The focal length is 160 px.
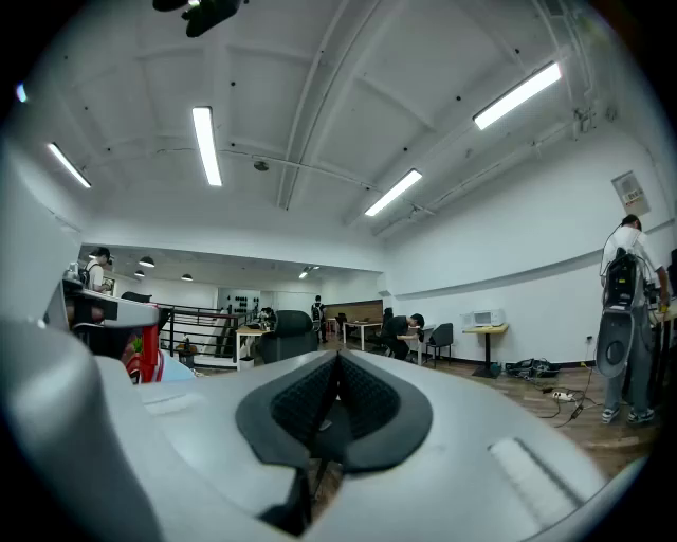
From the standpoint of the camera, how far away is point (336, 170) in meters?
2.60

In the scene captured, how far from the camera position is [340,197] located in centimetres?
331.1

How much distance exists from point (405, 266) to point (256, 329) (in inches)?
144.13

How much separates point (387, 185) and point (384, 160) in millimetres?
469

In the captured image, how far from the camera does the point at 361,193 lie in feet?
10.39

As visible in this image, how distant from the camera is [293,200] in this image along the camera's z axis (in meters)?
3.25

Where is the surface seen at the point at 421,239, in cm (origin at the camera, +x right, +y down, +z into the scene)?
(194.2, -73.1, 346.2)

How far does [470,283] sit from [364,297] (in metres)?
3.56

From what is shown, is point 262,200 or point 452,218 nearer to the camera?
point 452,218

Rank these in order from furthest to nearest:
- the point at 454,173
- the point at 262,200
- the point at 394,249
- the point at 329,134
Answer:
the point at 394,249, the point at 262,200, the point at 454,173, the point at 329,134

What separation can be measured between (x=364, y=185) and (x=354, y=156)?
0.55 m

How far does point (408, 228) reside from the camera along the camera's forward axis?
381.3 centimetres

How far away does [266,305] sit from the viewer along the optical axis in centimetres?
557.7

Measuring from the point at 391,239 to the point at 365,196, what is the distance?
1612mm

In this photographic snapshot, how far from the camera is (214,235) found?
275.0 cm

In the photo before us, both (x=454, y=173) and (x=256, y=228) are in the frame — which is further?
(x=256, y=228)

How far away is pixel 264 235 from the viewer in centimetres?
321.0

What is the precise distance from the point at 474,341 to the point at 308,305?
5.30 m

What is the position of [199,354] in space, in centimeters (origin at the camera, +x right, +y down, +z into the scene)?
(-295.3, 176.6, 253.0)

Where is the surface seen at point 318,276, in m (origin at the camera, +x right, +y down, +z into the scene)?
(-0.762, 0.227, 6.190)

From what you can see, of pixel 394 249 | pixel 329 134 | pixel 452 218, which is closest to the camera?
pixel 329 134

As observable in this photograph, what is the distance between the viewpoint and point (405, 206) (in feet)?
11.12

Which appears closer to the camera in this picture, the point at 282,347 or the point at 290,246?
the point at 282,347
